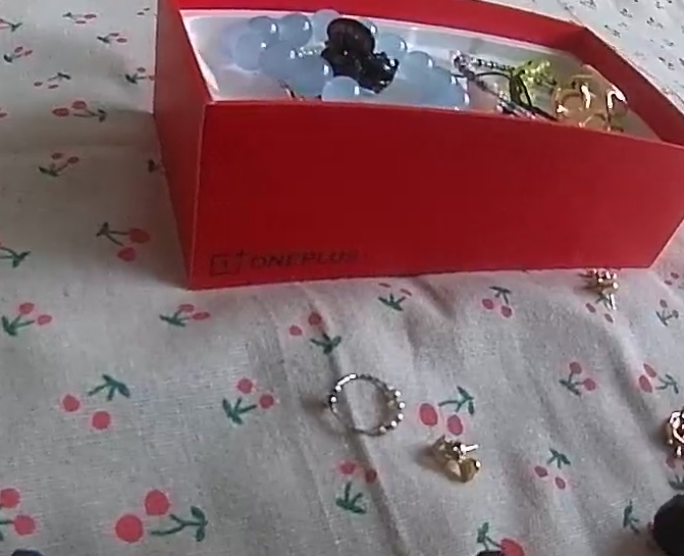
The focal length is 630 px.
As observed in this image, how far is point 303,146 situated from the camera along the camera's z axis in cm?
14.0

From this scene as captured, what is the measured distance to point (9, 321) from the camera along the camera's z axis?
5.30 inches

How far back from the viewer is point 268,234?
15.7 cm

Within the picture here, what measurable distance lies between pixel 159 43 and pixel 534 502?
0.175m

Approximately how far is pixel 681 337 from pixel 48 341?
19.9cm

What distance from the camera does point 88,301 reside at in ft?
0.477

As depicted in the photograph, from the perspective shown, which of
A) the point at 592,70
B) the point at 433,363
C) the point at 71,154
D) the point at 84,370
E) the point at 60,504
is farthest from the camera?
the point at 592,70

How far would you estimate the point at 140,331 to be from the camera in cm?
14.4

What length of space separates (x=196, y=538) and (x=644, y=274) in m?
0.182

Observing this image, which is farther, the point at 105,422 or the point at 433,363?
the point at 433,363

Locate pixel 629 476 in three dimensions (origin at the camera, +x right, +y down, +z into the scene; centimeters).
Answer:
(8.1, 5.0, 15.4)

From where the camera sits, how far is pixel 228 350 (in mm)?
147

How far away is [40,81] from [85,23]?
0.160 feet

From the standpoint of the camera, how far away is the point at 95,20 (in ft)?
0.818

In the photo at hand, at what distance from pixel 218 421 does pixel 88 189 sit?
8.6 centimetres

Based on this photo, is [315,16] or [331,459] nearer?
[331,459]

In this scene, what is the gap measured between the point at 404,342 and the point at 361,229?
0.103 feet

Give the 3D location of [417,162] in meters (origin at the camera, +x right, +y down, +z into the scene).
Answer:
(0.019, -0.029, 0.154)

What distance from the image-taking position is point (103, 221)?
6.55 inches

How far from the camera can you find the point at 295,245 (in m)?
0.162

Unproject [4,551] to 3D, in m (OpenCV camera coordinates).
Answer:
(-0.065, 0.052, 0.101)

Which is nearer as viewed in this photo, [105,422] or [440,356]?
[105,422]

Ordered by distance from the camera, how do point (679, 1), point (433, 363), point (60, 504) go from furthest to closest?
1. point (679, 1)
2. point (433, 363)
3. point (60, 504)
